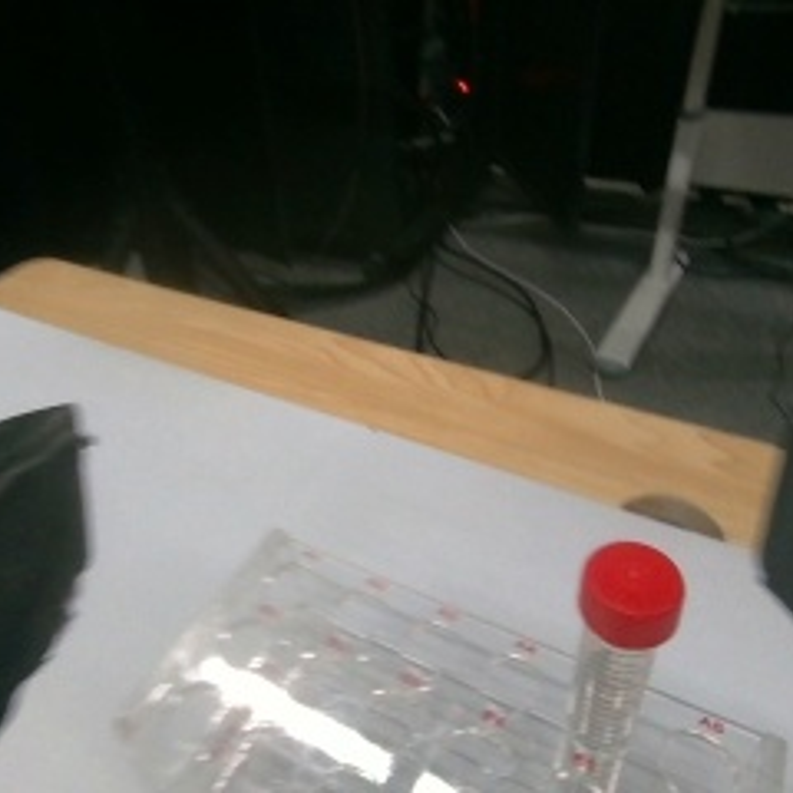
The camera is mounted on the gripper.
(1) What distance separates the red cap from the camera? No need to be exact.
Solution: around 15cm
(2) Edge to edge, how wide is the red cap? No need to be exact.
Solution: around 2cm
